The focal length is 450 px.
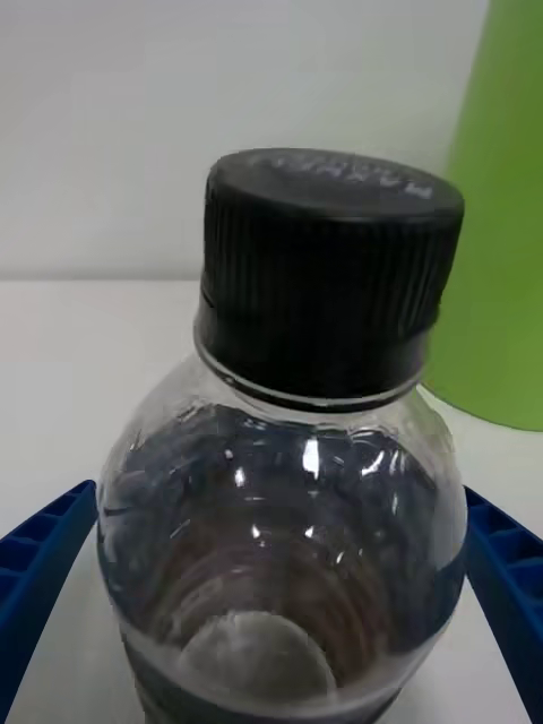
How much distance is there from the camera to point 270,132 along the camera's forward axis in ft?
1.188

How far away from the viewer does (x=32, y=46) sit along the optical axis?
0.318m

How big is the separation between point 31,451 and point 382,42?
375mm

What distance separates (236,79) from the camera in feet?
1.114

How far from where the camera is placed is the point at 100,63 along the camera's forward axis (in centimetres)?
32.7

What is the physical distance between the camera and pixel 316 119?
360 millimetres

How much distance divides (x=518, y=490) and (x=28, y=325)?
360mm

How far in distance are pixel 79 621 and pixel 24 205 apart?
342 mm

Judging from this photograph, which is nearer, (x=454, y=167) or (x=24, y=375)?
(x=454, y=167)

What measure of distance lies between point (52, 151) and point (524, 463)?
1.349 ft

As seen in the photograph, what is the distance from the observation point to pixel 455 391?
0.294 m

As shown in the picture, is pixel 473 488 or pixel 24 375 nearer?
pixel 473 488

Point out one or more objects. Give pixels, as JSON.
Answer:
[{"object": "bottle", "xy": [283, 488]}]

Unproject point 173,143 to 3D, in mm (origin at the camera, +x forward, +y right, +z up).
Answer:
(361, -78, 181)

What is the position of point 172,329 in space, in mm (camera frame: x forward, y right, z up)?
(357, -78, 28)

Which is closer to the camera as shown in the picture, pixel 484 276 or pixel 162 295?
pixel 484 276

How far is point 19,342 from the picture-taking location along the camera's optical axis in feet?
1.087

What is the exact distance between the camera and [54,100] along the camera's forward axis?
33.7 cm
